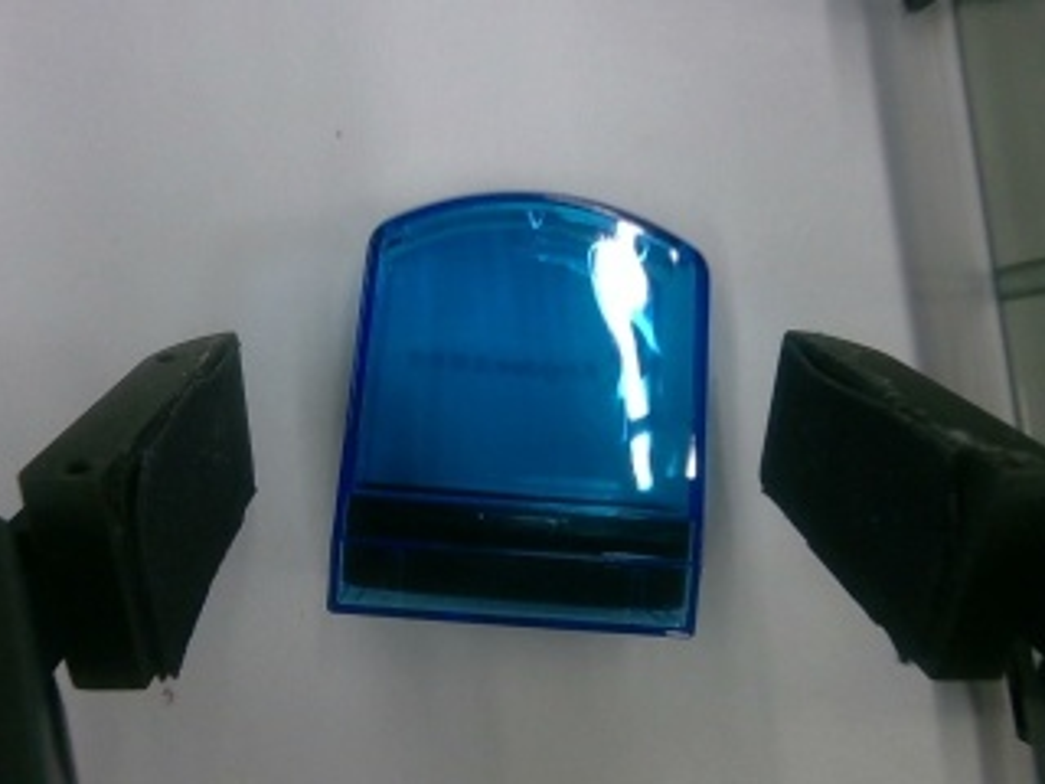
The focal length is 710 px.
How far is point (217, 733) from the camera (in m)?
0.113
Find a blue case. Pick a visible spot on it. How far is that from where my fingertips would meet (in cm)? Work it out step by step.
Where the fingertips would meet: at (512, 433), depth ~ 11.2 cm
Blue case: at (527, 455), depth ~ 9.8 cm
Ahead = object depth - fingertip depth = 9.8 - 11.2 = -1.4 cm
Right of the fingertips ~ 0.1 cm
Down from the fingertips ~ 0.2 cm
Distance = sqrt(ahead**2 + right**2 + down**2) = sqrt((-1.4)**2 + 0.1**2 + 0.2**2) = 1.4 cm
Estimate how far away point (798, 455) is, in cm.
8.9
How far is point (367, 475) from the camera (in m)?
0.097
